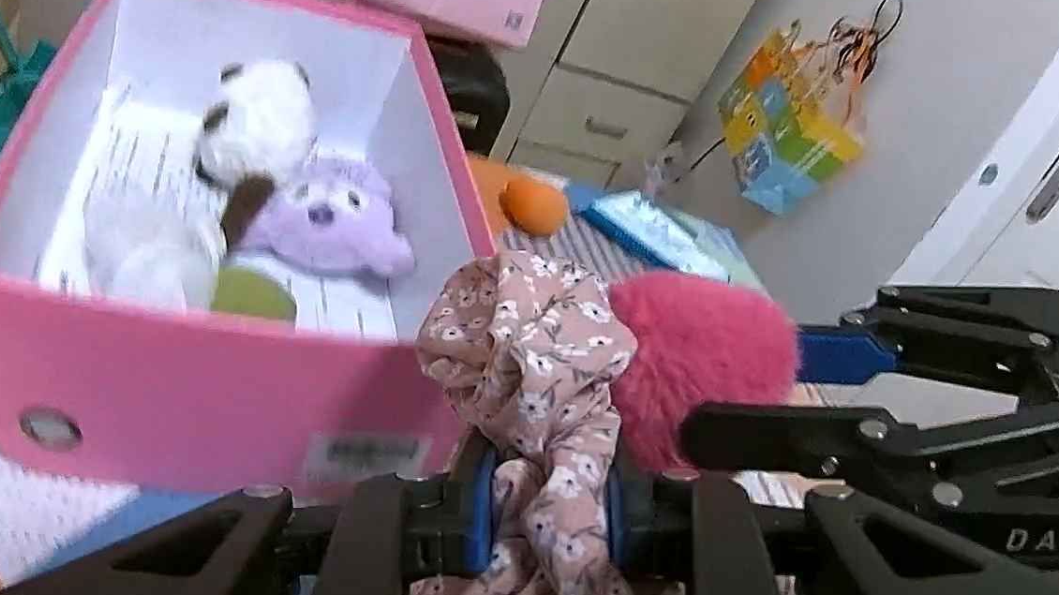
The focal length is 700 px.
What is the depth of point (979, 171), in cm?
83.0
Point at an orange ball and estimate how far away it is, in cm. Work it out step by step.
Pixel: (535, 207)
Edges: (502, 191), (564, 222)
Apparent span = √((564 − 502)² + (222 − 191)²) = 69 px
True span ≈ 5.2 cm
Depth = focal length × true span ÷ apparent span = 700 × 5.2 ÷ 69 = 52.8 cm
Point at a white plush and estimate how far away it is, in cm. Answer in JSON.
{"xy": [260, 126], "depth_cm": 36.6}
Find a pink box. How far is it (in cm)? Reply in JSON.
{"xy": [98, 389], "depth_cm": 19.6}
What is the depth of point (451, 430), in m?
0.265
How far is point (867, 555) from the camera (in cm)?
7.2
